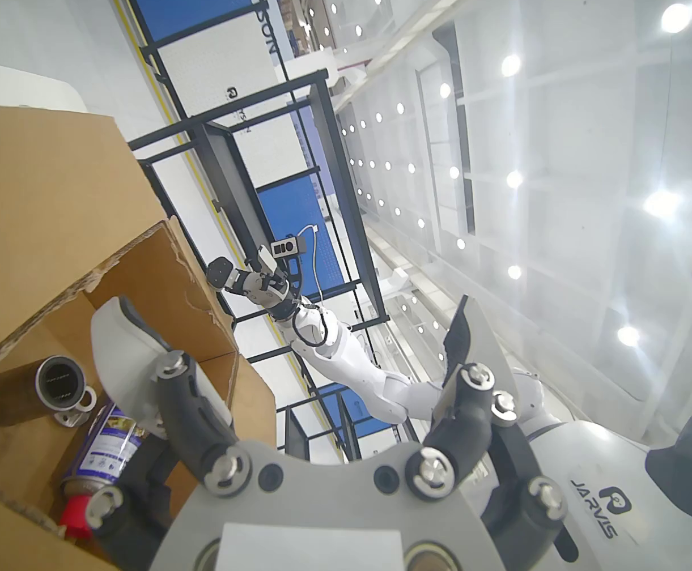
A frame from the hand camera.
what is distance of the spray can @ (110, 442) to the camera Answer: About 25 centimetres from the camera.
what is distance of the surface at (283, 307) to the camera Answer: That's 48 centimetres.
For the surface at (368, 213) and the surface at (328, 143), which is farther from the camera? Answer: It would be the surface at (368, 213).
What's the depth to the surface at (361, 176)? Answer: That's 671 centimetres.
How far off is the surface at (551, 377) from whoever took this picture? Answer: The depth is 481 centimetres.
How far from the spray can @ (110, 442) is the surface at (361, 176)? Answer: It's about 709 centimetres.
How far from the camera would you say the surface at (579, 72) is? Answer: It's 302 centimetres away.
